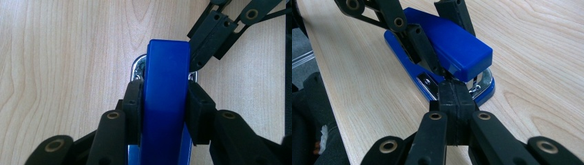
Q: Can you measure pixel (402, 93) to the sleeve at (316, 113)?
A) 0.107 metres
B) 0.247 metres
C) 0.375 metres
D) 0.163 metres
A: D
Q: Can you measure pixel (487, 11) to pixel (574, 144)?
A) 0.166 metres
B) 0.284 metres
C) 0.486 metres
A: A
Q: Can you measure pixel (392, 117) to pixel (401, 104)?
A: 0.014 metres
Q: Can you measure pixel (580, 123) to pixel (324, 51)?
A) 0.266 metres
B) 0.467 metres
A: A
Q: Is the distance from the camera to pixel (392, 117) smaller than the distance from the camera to the sleeve at (316, 113)?
A) No
B) Yes
A: B
Q: Find which of pixel (401, 104) and pixel (487, 11) lies farther from the camera.
A) pixel (401, 104)
B) pixel (487, 11)
A: B
